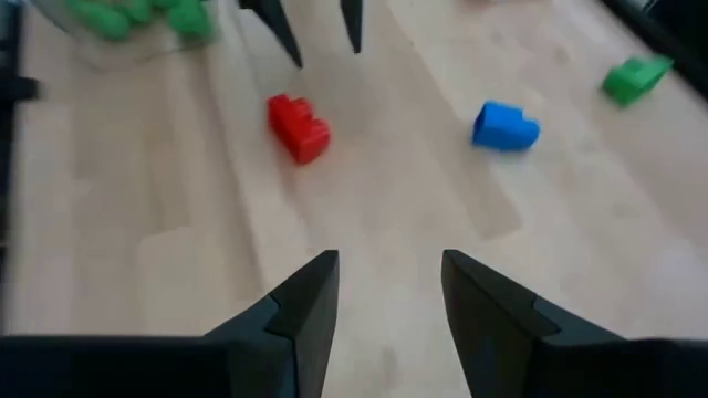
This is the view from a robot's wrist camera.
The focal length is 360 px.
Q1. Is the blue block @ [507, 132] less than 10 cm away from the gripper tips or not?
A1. No

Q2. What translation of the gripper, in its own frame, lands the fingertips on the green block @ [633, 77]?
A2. Right: 29.2 cm; up: 4.5 cm; forward: 31.7 cm

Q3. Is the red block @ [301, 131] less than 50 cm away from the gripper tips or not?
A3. Yes

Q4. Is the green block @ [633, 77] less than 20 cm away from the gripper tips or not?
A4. No

